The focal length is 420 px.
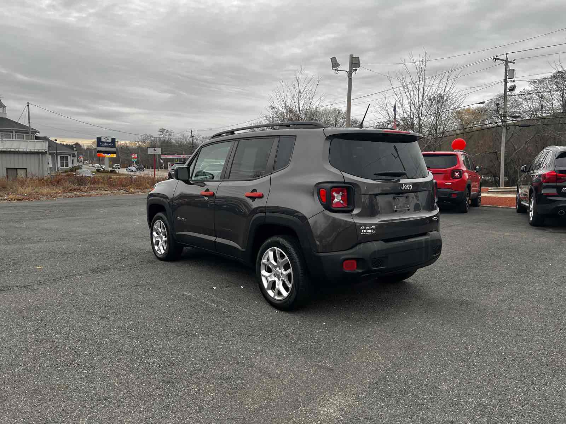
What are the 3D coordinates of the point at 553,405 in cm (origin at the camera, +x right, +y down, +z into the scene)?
(162, 116, 250)

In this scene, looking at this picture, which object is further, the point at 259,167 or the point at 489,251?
the point at 489,251

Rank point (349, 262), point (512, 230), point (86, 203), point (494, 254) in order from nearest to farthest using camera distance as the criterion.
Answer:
point (349, 262)
point (494, 254)
point (512, 230)
point (86, 203)

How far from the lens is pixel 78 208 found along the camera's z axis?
14977mm

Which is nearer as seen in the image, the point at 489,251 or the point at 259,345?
the point at 259,345

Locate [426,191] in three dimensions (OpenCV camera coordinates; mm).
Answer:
(1505, -218, 4395)

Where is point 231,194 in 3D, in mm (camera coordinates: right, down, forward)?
(-587, -202, 4730)

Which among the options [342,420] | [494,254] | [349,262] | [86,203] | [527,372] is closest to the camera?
[342,420]

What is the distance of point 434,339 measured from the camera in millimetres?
3480

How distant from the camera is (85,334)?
11.7ft

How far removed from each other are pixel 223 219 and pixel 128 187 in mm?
24467

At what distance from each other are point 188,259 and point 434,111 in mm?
21926

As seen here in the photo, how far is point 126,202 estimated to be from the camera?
18078mm

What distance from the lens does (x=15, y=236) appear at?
8.71 metres

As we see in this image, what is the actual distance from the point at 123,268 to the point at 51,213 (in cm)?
914

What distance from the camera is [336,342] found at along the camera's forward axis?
3.43 meters

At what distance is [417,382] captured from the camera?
278cm

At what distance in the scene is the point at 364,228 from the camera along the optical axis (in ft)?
12.3

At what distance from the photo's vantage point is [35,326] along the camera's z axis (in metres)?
3.73

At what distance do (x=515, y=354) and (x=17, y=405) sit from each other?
3.44 meters

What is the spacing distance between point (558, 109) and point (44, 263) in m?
43.7

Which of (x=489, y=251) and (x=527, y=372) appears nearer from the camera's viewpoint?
(x=527, y=372)

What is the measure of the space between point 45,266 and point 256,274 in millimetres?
3561
